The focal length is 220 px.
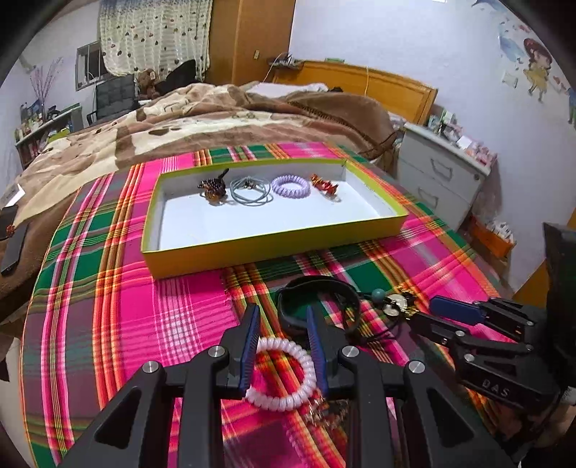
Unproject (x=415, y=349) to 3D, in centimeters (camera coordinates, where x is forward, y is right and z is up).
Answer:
(15.1, 11.1, -8.3)

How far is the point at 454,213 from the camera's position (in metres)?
0.70

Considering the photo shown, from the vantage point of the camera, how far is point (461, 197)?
2.148 feet

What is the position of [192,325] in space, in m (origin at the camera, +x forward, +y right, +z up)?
(0.149, -0.070, -0.055)

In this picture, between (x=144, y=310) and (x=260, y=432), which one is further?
(x=144, y=310)

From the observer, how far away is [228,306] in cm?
16.6

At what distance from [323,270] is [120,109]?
246.0 centimetres

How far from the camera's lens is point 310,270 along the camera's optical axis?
202 mm

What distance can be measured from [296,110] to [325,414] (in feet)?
3.57

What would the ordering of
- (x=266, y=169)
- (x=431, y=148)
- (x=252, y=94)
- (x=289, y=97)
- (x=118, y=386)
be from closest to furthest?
(x=118, y=386) < (x=266, y=169) < (x=431, y=148) < (x=289, y=97) < (x=252, y=94)

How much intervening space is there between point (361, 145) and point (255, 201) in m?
0.66

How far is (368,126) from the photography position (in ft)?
2.49

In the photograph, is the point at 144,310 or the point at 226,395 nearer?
the point at 226,395

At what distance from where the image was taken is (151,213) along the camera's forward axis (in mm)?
194

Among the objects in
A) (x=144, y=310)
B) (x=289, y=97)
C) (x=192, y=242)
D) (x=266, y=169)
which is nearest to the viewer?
(x=144, y=310)

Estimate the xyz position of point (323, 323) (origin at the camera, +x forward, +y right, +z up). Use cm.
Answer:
(10.0, 1.8, -3.4)

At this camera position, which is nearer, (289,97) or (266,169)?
(266,169)

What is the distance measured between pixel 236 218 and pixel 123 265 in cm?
13.4

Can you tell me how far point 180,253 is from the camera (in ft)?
0.53

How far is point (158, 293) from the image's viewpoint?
0.16 metres

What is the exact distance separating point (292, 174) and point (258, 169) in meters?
0.05

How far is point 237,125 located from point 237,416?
2.678 ft

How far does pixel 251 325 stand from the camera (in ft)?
0.33
